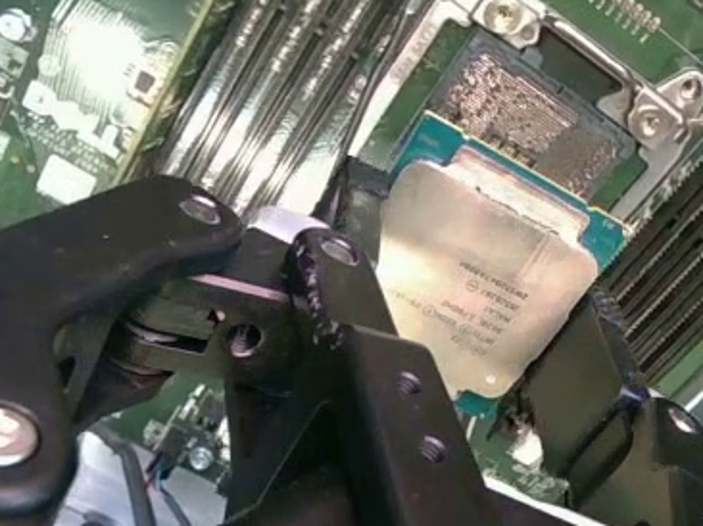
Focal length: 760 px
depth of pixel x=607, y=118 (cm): 19
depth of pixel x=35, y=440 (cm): 7
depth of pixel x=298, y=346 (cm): 11
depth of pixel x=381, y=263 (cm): 15
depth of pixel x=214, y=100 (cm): 20
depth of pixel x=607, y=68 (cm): 19
